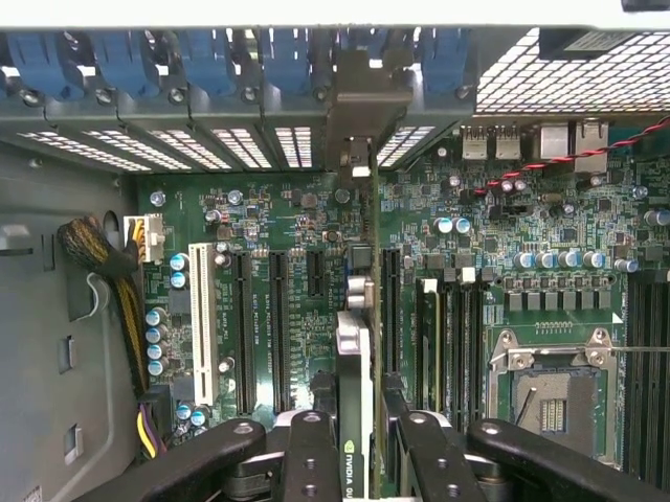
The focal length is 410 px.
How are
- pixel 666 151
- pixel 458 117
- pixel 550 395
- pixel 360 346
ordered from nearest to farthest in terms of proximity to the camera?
pixel 458 117 → pixel 360 346 → pixel 666 151 → pixel 550 395

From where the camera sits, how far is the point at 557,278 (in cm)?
23.4

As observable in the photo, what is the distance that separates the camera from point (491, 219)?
23.0 centimetres

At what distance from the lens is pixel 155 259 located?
0.212 meters

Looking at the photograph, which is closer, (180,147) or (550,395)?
(180,147)

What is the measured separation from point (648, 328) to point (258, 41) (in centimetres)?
26.1

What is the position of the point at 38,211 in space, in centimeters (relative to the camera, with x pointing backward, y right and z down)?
(-15.2, -11.0, -1.7)

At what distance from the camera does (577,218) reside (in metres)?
0.233

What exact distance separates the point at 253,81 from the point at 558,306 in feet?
0.674

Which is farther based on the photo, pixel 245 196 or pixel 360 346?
pixel 245 196

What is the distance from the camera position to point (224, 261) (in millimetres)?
217

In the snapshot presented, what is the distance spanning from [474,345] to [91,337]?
0.643ft

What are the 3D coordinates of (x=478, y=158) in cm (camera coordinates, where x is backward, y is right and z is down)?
(-21.4, 7.6, -5.1)

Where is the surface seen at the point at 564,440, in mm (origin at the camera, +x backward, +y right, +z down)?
(-238, 135, 108)

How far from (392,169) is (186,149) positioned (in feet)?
0.362

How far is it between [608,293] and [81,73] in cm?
26.5

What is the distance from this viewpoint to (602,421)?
0.240 meters

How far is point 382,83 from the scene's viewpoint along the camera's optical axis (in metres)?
0.111

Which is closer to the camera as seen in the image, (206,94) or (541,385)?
(206,94)

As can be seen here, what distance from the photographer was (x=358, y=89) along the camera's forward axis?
110 millimetres

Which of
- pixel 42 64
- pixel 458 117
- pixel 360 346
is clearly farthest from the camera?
pixel 360 346

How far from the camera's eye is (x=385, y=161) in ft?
0.650

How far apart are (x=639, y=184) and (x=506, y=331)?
0.374 ft
